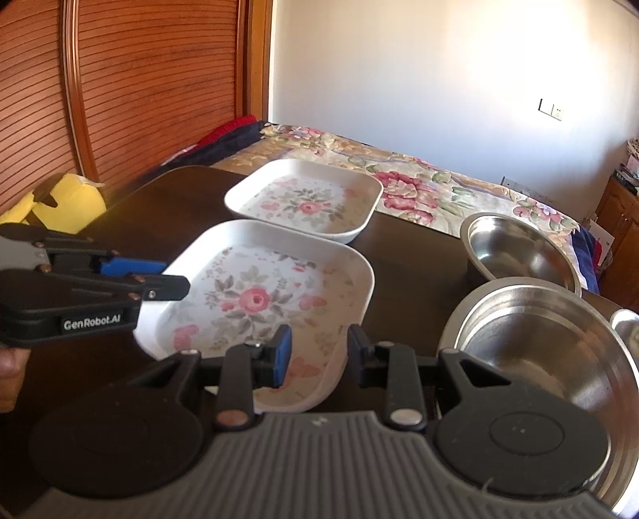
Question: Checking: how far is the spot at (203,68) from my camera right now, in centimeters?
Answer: 80.9 cm.

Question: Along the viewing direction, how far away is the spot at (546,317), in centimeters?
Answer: 15.7 cm.

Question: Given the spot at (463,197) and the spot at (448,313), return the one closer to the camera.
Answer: The spot at (448,313).

